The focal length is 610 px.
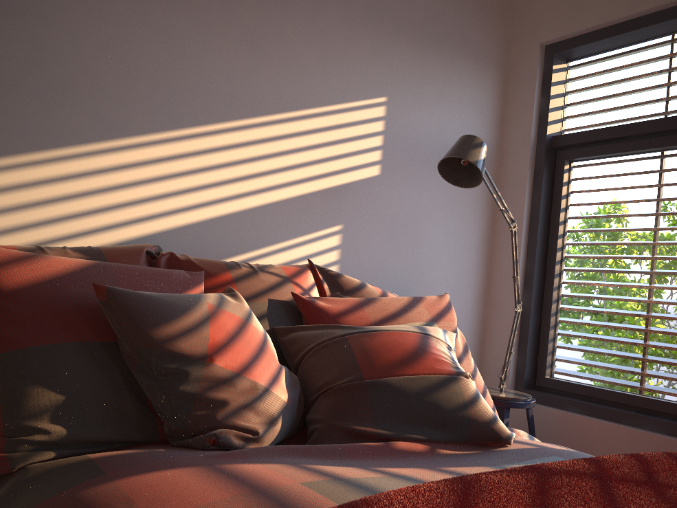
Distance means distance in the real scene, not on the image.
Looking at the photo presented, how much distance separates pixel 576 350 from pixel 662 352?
44 centimetres

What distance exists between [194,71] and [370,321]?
1179 mm

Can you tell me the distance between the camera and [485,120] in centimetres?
340

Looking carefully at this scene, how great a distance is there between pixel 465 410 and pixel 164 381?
2.69 feet

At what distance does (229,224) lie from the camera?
2.49 meters

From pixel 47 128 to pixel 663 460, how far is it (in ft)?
6.76

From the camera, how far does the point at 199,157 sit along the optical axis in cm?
241

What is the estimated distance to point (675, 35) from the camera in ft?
9.70

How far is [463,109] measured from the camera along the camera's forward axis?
3299 millimetres

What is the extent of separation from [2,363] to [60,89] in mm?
1100

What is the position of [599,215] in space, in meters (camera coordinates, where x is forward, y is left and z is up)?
(3.15, -1.35, 0.20)

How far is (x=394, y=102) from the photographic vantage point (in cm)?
301

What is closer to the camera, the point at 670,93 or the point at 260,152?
the point at 260,152

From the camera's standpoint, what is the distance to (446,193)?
3.23m

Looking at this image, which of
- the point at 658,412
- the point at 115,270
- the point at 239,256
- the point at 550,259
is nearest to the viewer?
the point at 115,270

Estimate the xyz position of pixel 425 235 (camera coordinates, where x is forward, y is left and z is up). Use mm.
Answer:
(3147, -450, 95)

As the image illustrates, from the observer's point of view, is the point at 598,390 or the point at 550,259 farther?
the point at 550,259

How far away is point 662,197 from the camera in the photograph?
2.91 m

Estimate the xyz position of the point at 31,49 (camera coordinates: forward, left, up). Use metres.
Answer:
(2.06, 1.02, 0.67)

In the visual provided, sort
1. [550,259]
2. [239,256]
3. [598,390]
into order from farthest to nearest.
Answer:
[550,259]
[598,390]
[239,256]

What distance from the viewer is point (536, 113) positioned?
336 cm

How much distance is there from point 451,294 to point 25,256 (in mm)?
2217

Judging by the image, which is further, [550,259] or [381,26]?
[550,259]
